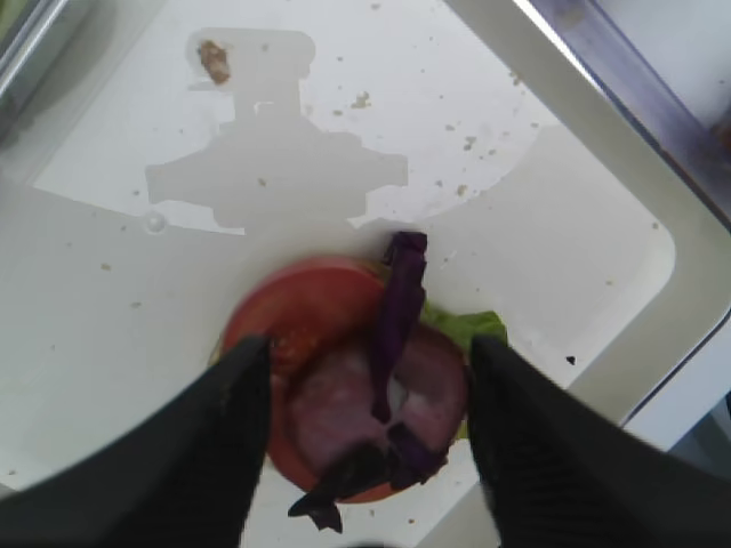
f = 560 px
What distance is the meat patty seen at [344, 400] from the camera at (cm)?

About 17.5 cm.

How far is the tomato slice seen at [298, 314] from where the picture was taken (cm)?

About 17.2 cm.

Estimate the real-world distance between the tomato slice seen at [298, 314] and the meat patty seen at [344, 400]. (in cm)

About 3.1 cm.

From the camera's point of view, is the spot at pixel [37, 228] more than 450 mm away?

No.

